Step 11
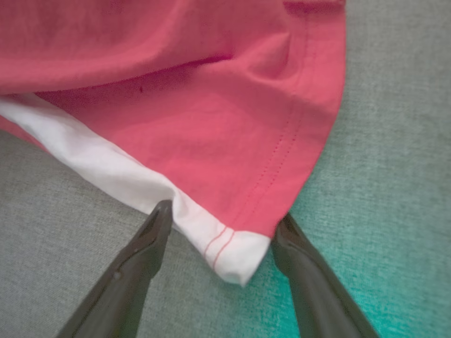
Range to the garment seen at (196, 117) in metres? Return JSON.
{"value_m": 0.11}
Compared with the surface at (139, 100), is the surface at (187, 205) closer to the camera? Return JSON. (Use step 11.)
{"value": true}
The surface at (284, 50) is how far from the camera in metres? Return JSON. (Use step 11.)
{"value_m": 0.11}
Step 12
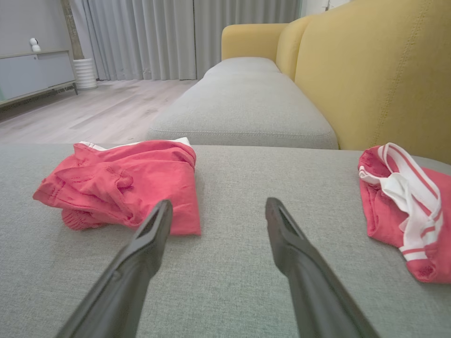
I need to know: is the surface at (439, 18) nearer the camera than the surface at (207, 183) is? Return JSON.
{"value": false}
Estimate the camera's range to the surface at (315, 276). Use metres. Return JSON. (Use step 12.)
{"value_m": 0.07}
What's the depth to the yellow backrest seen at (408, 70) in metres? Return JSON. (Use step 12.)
{"value_m": 0.48}
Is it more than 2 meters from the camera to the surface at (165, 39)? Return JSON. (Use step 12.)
{"value": true}
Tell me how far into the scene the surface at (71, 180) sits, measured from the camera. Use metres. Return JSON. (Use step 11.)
{"value_m": 0.12}
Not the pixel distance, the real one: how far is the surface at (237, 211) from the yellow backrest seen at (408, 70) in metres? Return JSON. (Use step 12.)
{"value_m": 0.48}
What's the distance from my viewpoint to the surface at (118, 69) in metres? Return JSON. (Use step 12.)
{"value_m": 3.81}
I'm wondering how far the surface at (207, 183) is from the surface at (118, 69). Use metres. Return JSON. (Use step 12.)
{"value_m": 4.24}
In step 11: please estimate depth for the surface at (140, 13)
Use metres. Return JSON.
{"value_m": 0.11}
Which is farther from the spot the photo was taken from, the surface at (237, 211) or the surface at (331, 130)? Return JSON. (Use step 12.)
{"value": "surface at (331, 130)"}
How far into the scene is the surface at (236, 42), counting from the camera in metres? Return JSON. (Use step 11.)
{"value_m": 0.11}
